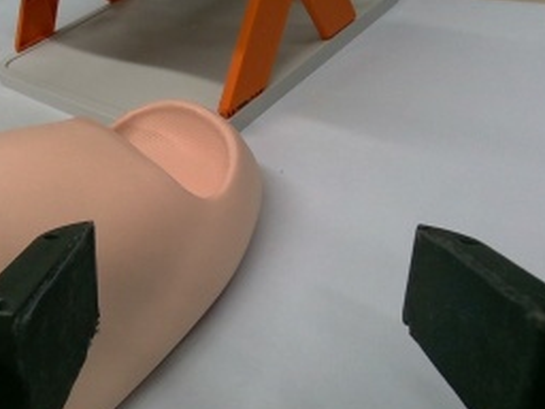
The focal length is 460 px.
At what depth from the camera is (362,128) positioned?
26.4 centimetres

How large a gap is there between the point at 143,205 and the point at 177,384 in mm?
66

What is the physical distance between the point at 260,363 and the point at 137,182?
78 mm

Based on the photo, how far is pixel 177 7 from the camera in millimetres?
410

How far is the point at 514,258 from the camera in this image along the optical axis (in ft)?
0.633

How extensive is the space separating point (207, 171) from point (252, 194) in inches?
0.91

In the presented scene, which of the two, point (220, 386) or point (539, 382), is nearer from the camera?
point (539, 382)

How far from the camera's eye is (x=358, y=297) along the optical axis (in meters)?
0.184

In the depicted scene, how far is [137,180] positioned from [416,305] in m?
0.100

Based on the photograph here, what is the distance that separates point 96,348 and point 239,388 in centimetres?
5.3

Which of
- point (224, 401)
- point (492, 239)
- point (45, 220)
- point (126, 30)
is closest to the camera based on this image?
point (45, 220)

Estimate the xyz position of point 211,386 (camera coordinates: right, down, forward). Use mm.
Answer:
(-21, 64, 159)

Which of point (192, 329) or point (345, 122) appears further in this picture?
point (345, 122)

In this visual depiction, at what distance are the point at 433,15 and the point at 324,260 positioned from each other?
246 mm

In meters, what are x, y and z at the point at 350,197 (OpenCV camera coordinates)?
(0.036, -0.003, 0.225)

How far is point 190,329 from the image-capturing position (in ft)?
0.581

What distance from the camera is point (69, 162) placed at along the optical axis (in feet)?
0.483

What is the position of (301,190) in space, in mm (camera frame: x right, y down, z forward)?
(13, -7, 231)

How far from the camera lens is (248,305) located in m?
0.184

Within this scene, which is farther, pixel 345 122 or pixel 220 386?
pixel 345 122

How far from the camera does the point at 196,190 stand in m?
0.191

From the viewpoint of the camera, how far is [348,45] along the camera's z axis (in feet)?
1.116

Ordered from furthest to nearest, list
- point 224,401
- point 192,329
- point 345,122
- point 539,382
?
point 345,122 > point 192,329 > point 224,401 > point 539,382
